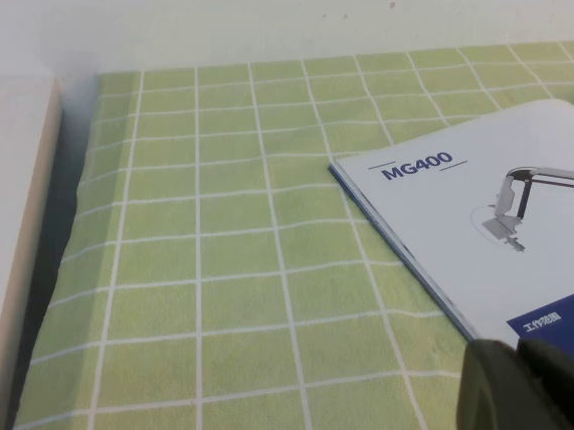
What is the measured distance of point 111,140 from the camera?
48.6cm

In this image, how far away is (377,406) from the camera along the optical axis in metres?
0.280

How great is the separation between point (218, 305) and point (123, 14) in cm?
33.5

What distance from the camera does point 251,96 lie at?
1.756 ft

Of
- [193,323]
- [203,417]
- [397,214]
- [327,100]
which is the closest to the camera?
[203,417]

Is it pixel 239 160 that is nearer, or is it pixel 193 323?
pixel 193 323

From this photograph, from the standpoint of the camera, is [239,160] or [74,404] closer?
[74,404]

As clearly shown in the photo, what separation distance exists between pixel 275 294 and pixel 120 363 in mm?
91

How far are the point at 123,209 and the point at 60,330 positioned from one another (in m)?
0.110

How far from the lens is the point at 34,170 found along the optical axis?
0.458 m

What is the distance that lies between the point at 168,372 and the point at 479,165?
0.872 ft

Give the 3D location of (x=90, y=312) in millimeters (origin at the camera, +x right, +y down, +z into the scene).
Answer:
(-109, 55, 334)

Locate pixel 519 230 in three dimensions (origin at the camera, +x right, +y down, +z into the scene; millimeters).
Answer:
(143, 10, 377)

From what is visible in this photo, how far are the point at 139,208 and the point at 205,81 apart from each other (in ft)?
0.635

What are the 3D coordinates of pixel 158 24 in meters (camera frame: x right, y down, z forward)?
(-0.119, -0.176, 0.559)

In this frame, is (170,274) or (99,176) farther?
(99,176)

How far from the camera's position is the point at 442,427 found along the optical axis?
0.271 m

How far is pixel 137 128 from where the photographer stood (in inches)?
19.70

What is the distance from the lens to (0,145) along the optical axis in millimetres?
486

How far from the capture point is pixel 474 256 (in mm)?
359

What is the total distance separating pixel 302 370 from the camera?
298 mm

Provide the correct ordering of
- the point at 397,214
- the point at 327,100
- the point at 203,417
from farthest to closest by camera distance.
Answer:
1. the point at 327,100
2. the point at 397,214
3. the point at 203,417

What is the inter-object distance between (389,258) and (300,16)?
0.979 ft
